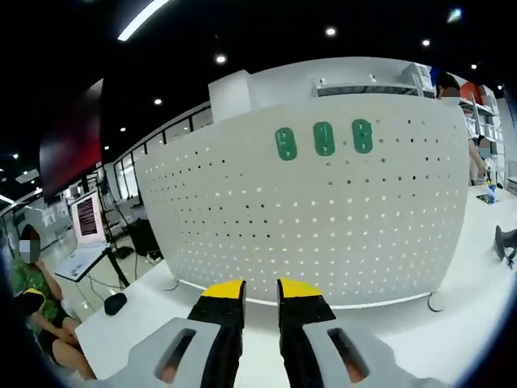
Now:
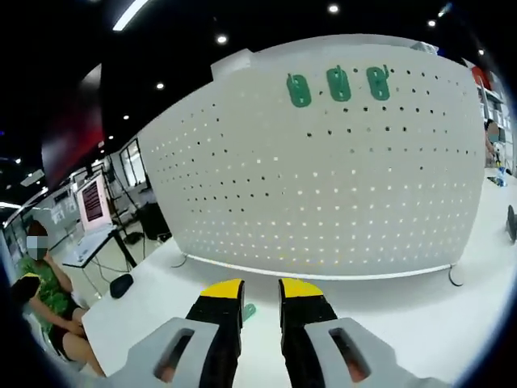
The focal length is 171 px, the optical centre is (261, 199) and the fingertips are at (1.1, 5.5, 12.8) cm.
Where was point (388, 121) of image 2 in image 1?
[370, 173]
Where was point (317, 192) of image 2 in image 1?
[298, 236]
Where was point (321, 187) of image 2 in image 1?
[302, 231]
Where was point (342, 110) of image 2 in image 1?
[325, 164]
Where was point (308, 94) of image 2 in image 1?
[294, 147]
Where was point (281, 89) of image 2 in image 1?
[271, 140]
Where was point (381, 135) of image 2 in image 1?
[362, 187]
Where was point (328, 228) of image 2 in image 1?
[308, 266]
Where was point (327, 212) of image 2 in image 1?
[308, 254]
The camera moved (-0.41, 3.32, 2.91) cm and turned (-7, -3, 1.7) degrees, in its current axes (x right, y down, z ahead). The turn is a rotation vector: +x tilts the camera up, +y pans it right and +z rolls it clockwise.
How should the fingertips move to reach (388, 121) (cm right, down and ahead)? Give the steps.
Same point in image 1: (370, 173)
Lens distortion: too large to triangulate
Depth by eye ≈ 14.7 cm
Right of the camera ≈ 15.4 cm
Down from the camera ≈ -9.5 cm
Offset = (right, down, depth) - fingertips = (15.4, -9.5, 14.7) - (1.1, 5.5, 12.8) = (14.3, -15.0, 1.9) cm
Would closing now pinch that exact spot? no
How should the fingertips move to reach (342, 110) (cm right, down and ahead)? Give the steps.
Same point in image 1: (325, 164)
Lens distortion: too large to triangulate
Depth by eye ≈ 16.7 cm
Right of the camera ≈ 9.6 cm
Down from the camera ≈ -10.7 cm
Offset = (right, down, depth) - fingertips = (9.6, -10.7, 16.7) - (1.1, 5.5, 12.8) = (8.5, -16.2, 3.9) cm
Would closing now pinch that exact spot? no
